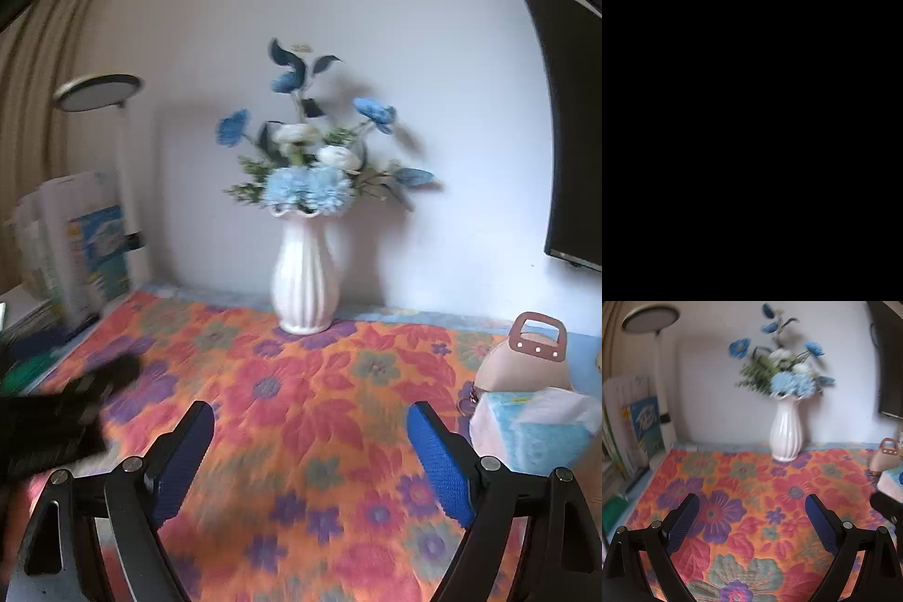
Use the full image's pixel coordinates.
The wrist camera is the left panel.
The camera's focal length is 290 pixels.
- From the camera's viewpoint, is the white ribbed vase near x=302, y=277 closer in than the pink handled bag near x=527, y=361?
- No.
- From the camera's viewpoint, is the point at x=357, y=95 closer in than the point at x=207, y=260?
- Yes.
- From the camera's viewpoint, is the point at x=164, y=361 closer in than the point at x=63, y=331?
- Yes.
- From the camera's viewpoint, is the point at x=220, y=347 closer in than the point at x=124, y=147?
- Yes.
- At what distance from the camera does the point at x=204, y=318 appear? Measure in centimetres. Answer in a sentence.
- It's about 44.2 cm away.
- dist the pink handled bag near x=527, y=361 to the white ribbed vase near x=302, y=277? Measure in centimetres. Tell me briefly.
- Looks like 28.4 cm.
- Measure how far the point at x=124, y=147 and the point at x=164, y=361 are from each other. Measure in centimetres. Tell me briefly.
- approx 43.3 cm
